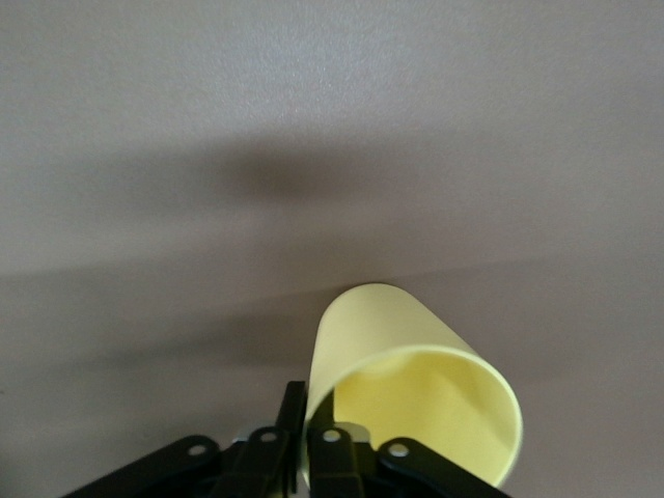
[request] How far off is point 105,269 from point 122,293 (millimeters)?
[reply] 15
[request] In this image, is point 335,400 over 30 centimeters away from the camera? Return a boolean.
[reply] False
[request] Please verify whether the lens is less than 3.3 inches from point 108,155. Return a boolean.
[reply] False
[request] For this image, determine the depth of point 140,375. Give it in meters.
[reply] 0.218
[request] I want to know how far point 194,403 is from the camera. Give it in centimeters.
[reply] 22.6
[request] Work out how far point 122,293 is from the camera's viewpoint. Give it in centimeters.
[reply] 20.2
